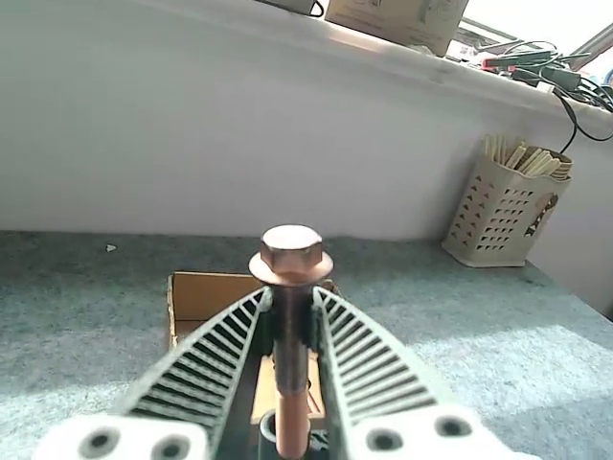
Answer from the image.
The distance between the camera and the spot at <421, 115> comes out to 0.580 m.
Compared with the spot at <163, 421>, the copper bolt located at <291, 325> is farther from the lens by 0.044 m.
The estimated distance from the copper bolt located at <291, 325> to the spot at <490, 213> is 0.576 m.
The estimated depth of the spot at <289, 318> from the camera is 0.124 m.
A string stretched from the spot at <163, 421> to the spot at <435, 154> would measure 0.602 m.
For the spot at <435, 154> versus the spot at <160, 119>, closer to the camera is the spot at <160, 119>.
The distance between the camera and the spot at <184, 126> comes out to 0.461 m.
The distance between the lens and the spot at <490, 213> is 0.630 m.
